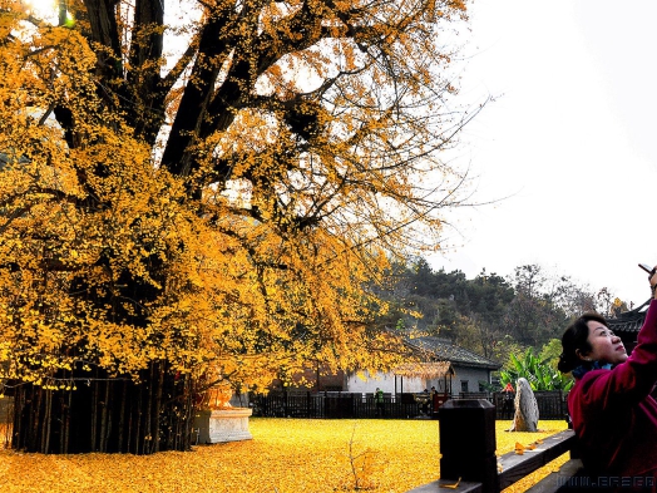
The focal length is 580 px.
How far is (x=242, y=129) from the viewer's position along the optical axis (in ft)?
37.2

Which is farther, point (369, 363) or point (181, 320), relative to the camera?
point (369, 363)

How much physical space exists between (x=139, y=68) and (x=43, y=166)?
10.4ft

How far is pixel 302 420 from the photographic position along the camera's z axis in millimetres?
25763

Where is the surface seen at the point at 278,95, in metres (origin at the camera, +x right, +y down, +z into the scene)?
(-0.98, -2.97, 11.53)

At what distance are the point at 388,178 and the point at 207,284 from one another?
3.45 meters

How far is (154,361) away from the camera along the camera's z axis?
11.0m

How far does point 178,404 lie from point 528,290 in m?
48.9

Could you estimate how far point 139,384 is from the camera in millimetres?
10875

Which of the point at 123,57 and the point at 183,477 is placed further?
the point at 123,57

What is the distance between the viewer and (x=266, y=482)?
826cm

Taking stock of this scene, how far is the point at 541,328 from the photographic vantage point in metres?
49.4

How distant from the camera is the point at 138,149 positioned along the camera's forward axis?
8642 millimetres

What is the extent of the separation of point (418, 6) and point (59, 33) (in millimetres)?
5771

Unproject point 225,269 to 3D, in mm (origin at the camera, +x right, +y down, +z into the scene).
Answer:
(-1864, 407, 10535)

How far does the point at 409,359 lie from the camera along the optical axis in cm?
1164

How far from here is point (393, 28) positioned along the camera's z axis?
999 cm

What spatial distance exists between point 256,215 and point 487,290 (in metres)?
47.4

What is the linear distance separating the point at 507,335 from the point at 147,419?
40390mm

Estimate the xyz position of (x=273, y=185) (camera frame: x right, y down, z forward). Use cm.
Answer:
(-98, -110, 1045)
